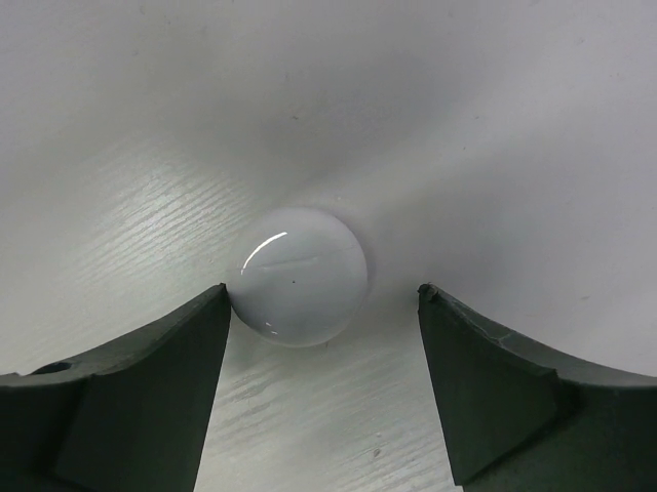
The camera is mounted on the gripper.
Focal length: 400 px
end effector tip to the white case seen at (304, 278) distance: 0.013m
